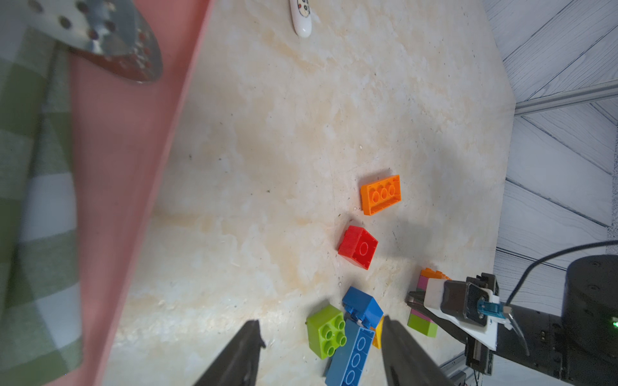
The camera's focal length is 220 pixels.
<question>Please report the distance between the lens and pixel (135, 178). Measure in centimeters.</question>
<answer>12.0 cm</answer>
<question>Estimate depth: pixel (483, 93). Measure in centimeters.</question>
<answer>48.4 cm</answer>
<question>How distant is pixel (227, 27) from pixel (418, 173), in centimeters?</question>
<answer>28.6 cm</answer>
